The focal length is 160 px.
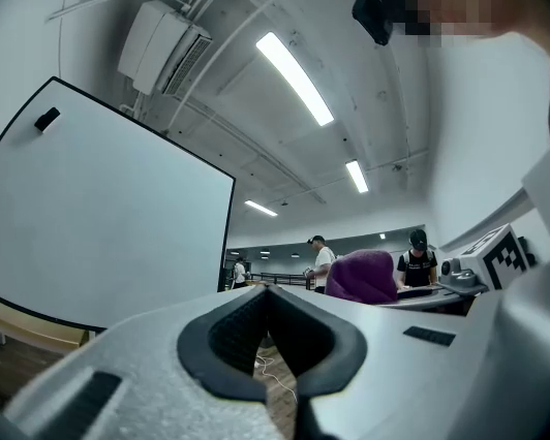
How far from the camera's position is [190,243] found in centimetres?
68.5

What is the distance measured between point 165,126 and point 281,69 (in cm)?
258.5

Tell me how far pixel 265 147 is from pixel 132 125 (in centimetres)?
260.6

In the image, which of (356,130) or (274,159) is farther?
(274,159)

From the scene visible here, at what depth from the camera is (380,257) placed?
0.171 meters

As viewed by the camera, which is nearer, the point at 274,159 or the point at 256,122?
the point at 256,122

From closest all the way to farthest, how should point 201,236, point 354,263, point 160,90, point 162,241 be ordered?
1. point 354,263
2. point 162,241
3. point 201,236
4. point 160,90

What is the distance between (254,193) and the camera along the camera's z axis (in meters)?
4.967

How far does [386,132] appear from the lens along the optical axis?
2.202 metres

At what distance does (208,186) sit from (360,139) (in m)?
2.580

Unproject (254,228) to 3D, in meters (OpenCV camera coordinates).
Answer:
(-0.802, 0.356, 6.202)

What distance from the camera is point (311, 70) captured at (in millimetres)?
1421

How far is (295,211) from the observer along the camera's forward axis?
5452mm

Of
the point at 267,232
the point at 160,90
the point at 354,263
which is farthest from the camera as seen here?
the point at 267,232

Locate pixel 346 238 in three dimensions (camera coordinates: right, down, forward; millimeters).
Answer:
(2071, 538, 4339)

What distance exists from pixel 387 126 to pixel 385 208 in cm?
238.7

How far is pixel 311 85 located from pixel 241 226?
18.981 feet

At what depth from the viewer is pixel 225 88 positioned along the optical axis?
1.713 meters

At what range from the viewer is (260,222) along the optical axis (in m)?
6.153

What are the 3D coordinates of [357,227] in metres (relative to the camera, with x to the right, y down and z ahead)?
(2.334, 0.242, 4.215)

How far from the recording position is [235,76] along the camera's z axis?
1557mm

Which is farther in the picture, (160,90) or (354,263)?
(160,90)

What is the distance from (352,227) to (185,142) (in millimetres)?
4823
